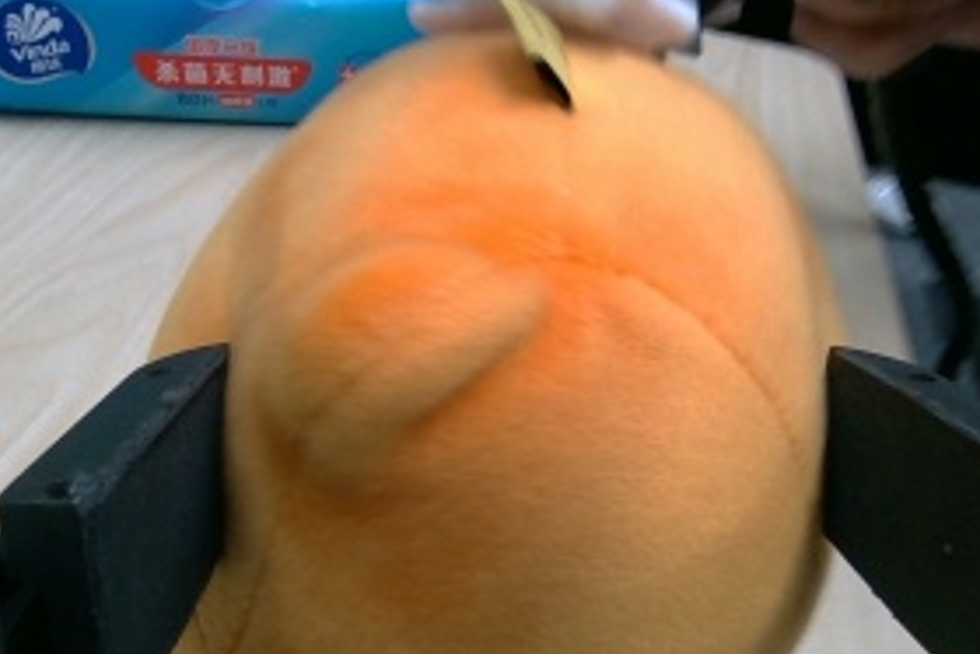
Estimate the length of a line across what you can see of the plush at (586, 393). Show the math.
Physical span ~ 6.8 cm
Edge pixels: (232, 393), (820, 393)
Span in the image = 820 - 232 = 588 px
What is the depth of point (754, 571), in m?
0.080
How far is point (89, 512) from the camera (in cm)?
6.1
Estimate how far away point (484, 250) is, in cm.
7.6
